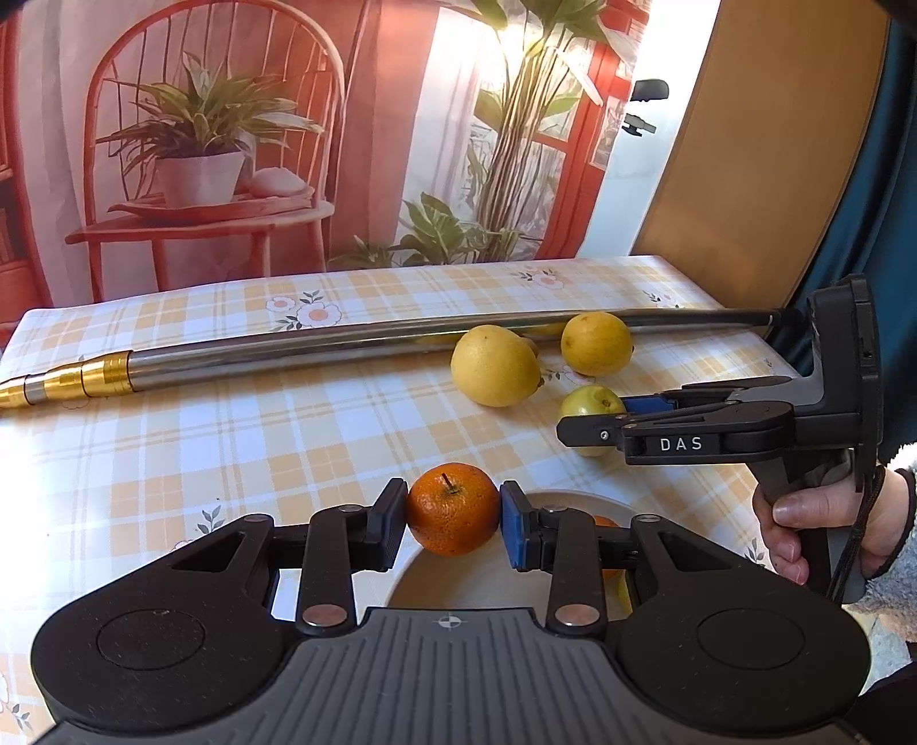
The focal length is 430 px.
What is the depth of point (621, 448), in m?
0.218
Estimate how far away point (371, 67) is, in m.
0.488
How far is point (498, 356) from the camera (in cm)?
27.9
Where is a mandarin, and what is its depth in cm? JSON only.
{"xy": [453, 508], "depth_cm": 13.4}
